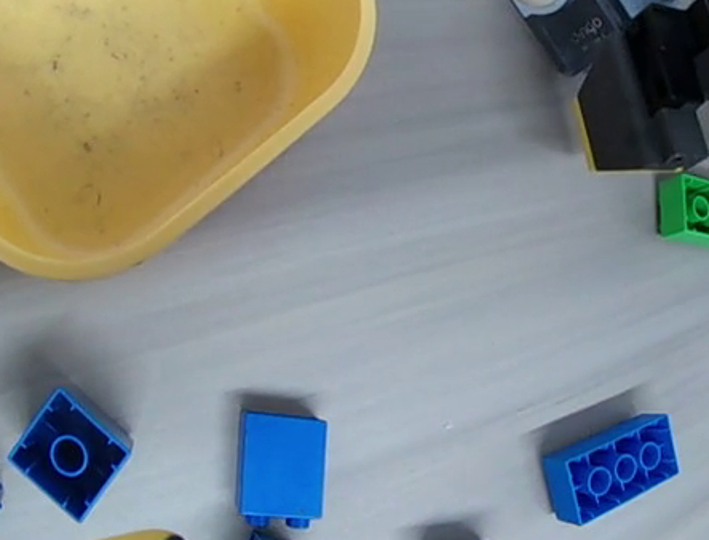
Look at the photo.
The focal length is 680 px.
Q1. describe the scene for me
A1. Several toy bricks are scattered on a grey surface, with a yellow plastic container partly in view at the top left. Most of the bricks are blue, and a green one is cut off at the right edge. A dark, blocky object sits in the top right corner.

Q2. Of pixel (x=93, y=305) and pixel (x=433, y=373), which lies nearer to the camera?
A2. pixel (x=93, y=305)

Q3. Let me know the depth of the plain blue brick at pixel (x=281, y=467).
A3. about 23.8 centimeters

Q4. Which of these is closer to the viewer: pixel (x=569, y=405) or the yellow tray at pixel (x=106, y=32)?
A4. the yellow tray at pixel (x=106, y=32)

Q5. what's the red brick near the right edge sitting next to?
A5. It's green, not red; it's next to a black object.

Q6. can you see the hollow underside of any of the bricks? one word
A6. Yes

